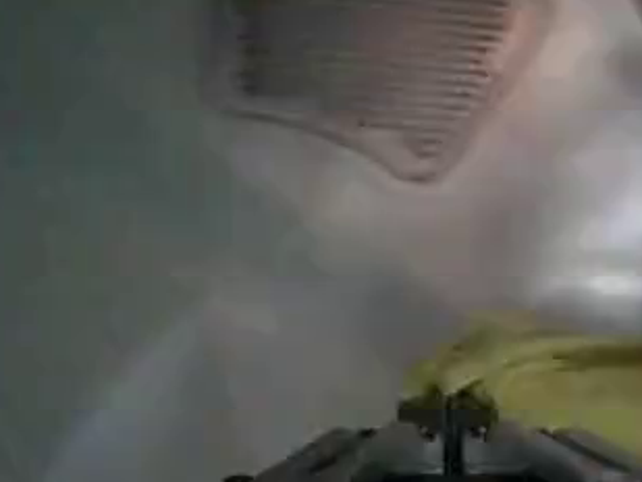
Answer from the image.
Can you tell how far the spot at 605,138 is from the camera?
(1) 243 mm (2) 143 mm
1
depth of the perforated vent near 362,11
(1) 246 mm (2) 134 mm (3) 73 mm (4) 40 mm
1
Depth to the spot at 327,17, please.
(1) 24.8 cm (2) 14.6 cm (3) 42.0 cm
1
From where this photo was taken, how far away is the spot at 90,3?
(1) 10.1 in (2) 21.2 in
1
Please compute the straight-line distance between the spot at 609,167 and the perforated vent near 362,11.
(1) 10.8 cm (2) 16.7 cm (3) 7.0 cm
1
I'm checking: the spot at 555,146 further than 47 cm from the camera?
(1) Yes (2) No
2
